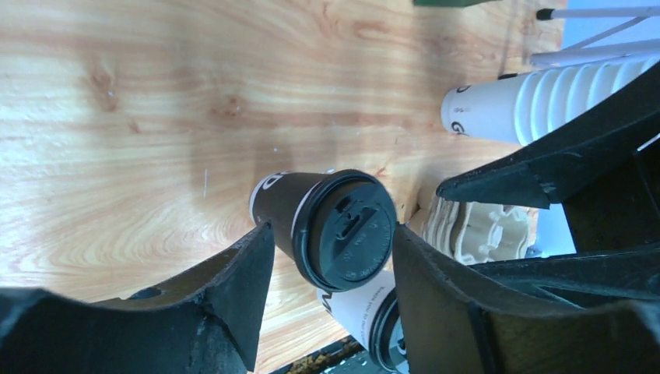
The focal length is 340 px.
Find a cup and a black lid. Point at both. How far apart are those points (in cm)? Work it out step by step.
Cup: pixel (328, 212), depth ≈ 21.5 cm
Black lid: pixel (353, 218), depth ≈ 23.0 cm
Difference in the image plane ≈ 1.7 cm
Depth difference = 23.0 - 21.5 = 1.5 cm
Total distance = sqrt(difference in the image plane^2 + depth difference^2) = sqrt(1.7^2 + 1.5^2) = 2.3 cm
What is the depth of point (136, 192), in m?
0.25
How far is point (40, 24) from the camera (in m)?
0.20
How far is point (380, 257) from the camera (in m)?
0.26
